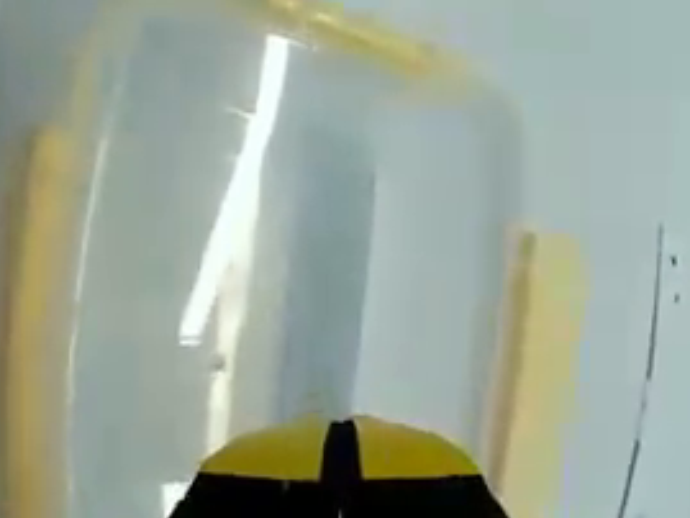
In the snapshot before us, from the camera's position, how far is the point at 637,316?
1.183 ft

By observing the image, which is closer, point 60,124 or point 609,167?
point 60,124

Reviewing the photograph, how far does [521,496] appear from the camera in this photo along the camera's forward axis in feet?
0.956

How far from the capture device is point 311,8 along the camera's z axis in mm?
207

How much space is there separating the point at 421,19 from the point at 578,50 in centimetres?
14.3

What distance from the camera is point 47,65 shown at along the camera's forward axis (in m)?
0.152

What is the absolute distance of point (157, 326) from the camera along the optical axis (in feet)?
0.583

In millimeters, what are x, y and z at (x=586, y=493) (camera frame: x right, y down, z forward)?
(170, 172, 334)

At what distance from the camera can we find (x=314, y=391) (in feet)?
0.697

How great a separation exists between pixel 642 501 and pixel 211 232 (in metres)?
0.438

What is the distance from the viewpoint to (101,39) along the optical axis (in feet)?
0.530

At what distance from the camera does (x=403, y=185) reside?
234 millimetres

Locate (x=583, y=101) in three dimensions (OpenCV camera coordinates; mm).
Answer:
(156, -98, 317)

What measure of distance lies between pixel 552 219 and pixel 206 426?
0.712 feet

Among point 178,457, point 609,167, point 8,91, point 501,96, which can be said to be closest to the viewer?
point 8,91

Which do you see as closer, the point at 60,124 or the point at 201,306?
the point at 60,124

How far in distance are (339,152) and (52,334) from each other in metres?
0.130

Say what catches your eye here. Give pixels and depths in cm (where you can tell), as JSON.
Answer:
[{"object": "clear lid", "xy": [252, 206]}, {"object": "storage box", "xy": [278, 278], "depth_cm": 20.2}]
